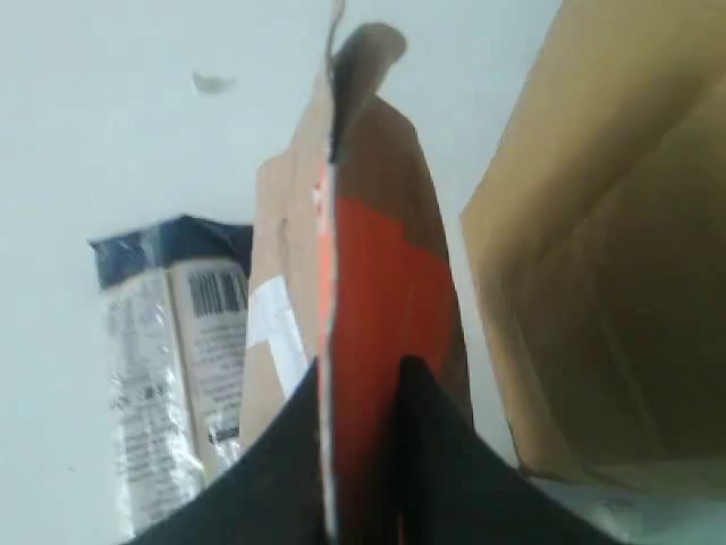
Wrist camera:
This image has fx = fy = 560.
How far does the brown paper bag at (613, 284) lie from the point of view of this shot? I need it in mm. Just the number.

164

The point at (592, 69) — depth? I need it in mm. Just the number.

156

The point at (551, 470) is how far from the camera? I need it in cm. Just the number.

26

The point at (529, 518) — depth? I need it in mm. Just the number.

63

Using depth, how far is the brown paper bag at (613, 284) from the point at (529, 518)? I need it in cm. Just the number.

12

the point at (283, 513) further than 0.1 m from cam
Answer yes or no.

no

